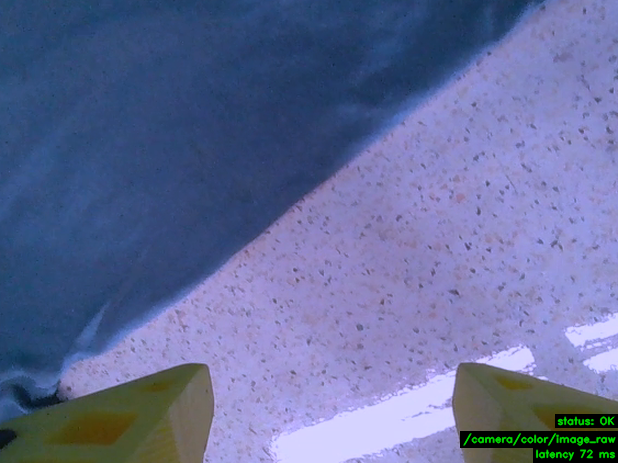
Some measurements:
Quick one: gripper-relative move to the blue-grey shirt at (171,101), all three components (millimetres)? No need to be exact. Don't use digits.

Eighty-six millimetres to the left, twenty-nine millimetres up, one hundred seventy-two millimetres forward.

